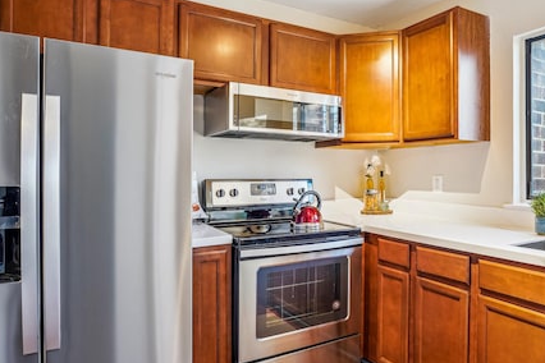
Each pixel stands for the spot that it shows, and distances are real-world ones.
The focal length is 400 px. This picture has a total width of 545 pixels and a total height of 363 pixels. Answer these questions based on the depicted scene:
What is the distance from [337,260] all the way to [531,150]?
4.33 ft

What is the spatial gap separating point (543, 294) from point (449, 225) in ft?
3.07

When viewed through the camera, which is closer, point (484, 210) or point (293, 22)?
point (484, 210)

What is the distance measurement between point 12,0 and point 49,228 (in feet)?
4.00

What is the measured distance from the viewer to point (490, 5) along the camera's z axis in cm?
235

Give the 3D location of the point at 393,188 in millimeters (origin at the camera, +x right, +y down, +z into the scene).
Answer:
(977, 56, 3122)

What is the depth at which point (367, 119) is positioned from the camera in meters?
2.73

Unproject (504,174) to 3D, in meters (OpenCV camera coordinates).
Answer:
(1.41, -0.04, 2.26)

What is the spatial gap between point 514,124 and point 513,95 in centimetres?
18

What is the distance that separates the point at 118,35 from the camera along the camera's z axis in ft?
7.33

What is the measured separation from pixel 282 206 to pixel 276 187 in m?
0.14

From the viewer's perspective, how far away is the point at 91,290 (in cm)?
162

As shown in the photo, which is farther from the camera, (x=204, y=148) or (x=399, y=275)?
(x=204, y=148)

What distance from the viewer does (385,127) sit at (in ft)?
8.76

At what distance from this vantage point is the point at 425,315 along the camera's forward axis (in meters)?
1.98

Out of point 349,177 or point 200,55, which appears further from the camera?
point 349,177

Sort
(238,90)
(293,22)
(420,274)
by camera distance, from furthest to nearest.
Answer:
(293,22)
(238,90)
(420,274)

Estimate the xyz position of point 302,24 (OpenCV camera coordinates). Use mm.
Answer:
(234, -1158, 2982)

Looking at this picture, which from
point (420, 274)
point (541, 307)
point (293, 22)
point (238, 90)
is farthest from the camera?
point (293, 22)

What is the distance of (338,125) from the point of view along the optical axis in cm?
268

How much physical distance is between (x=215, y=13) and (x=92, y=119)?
1154 millimetres

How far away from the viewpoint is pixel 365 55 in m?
2.73

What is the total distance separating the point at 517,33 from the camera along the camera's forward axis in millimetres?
2202
